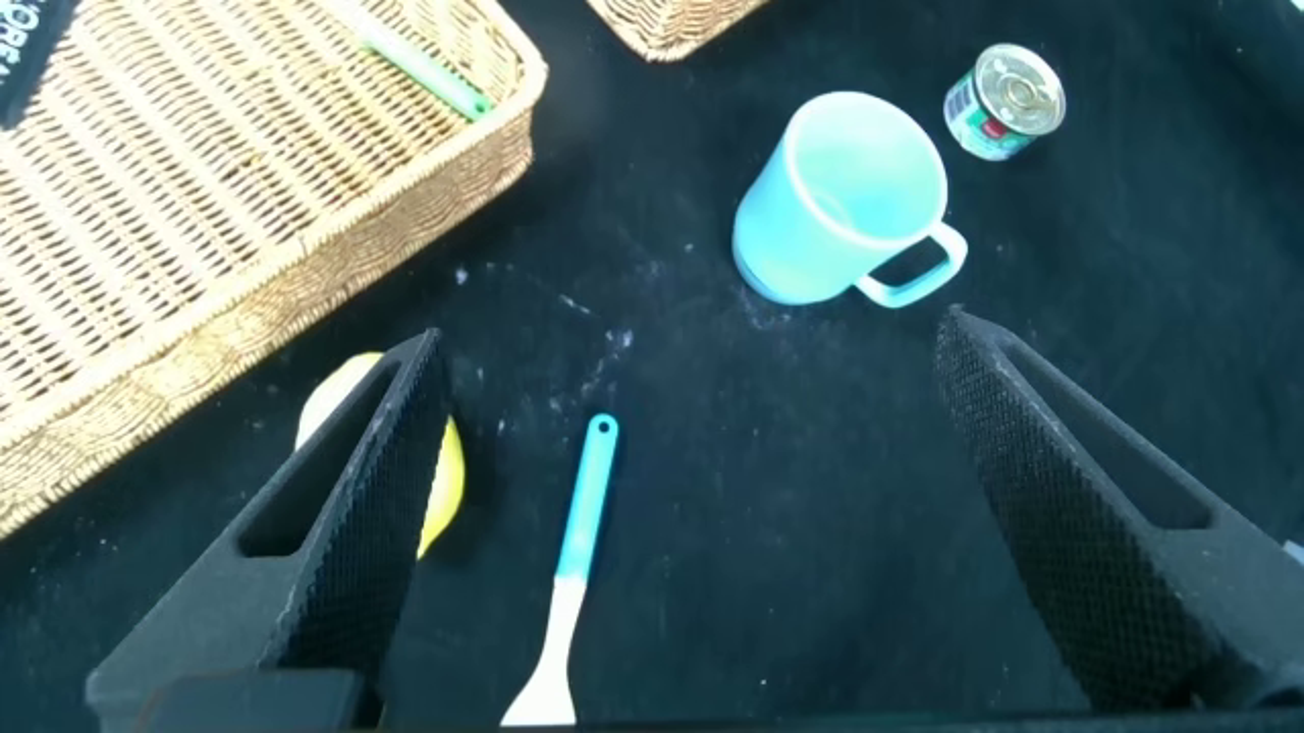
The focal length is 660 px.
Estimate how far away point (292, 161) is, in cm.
32.7
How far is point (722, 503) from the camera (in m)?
0.335
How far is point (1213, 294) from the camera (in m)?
0.451
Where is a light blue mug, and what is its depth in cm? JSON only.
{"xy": [799, 251], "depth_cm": 31.4}
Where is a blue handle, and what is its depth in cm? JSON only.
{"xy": [600, 440], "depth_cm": 31.3}
